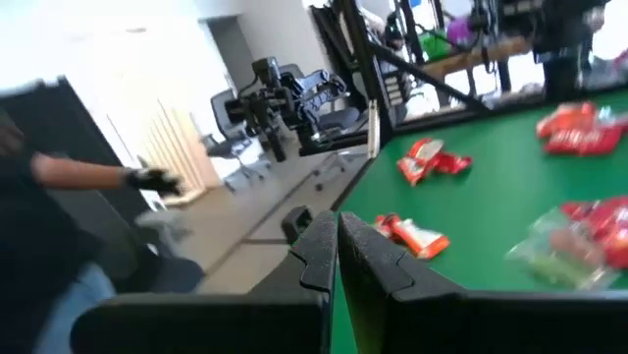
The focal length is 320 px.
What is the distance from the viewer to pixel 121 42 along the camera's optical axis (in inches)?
151.11

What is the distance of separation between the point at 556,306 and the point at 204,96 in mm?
4893

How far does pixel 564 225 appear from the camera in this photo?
0.969 ft

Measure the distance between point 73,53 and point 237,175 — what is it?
2.405 metres

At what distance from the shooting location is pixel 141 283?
1.337 m

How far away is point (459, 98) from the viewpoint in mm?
718

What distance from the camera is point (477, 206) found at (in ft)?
1.250

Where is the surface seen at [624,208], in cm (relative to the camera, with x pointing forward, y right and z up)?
(27.5, 27.1, -3.0)

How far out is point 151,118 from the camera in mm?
4172

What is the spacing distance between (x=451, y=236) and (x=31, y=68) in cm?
421.6

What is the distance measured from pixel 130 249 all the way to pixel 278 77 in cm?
116.7

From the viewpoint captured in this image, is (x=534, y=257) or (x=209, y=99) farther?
(x=209, y=99)

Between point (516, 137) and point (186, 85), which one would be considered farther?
point (186, 85)

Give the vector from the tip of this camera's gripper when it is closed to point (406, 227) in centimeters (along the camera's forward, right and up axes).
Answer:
(26.1, 9.9, -4.3)

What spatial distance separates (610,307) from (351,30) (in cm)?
77.4

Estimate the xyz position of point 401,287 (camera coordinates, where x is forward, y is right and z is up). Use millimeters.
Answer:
(60, 17, -21)

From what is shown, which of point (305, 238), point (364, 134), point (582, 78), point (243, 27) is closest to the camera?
point (305, 238)

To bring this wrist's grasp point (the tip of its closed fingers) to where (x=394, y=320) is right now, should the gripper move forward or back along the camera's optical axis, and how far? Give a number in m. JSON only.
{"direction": "back", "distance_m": 0.052}

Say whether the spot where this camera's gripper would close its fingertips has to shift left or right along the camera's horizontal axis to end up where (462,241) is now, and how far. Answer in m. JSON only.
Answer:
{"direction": "right", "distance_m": 0.148}

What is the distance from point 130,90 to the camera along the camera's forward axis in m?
3.969

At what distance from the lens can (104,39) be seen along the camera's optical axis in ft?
12.170

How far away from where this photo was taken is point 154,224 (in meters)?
1.508

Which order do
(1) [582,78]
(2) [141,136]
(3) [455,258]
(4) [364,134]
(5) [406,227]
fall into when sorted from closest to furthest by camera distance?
1. (3) [455,258]
2. (5) [406,227]
3. (1) [582,78]
4. (4) [364,134]
5. (2) [141,136]

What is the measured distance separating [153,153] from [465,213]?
4.519 m

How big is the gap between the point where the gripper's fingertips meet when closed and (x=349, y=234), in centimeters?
2.2

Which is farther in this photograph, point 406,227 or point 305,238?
point 406,227

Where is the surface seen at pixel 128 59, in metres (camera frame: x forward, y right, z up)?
(3.907, -2.269, 1.416)
